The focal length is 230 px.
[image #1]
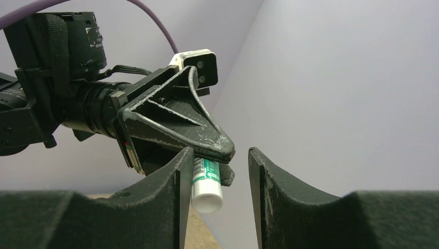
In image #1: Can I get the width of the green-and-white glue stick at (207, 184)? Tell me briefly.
The real-world width of the green-and-white glue stick at (207, 184) is close to 0.017m.
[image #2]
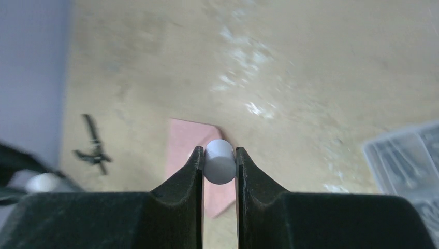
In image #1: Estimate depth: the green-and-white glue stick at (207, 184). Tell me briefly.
The green-and-white glue stick at (207, 184) appears at a camera distance of 0.135m.
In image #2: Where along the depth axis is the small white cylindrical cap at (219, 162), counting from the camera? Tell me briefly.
From the lens, the small white cylindrical cap at (219, 162) is about 0.133m away.
